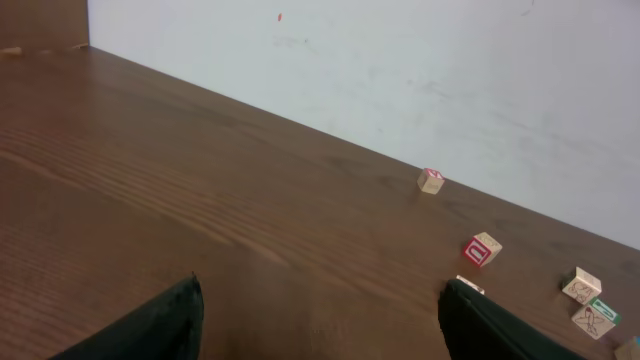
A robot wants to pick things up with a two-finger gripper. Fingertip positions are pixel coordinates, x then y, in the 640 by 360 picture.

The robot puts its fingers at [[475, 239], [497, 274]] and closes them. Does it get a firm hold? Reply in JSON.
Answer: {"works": true}

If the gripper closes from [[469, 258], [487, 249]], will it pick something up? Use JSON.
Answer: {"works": true}

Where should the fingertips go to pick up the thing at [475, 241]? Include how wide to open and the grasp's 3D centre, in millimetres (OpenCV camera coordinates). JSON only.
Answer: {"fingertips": [[464, 240], [493, 269]], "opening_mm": 51, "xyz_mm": [203, 96, 421]}

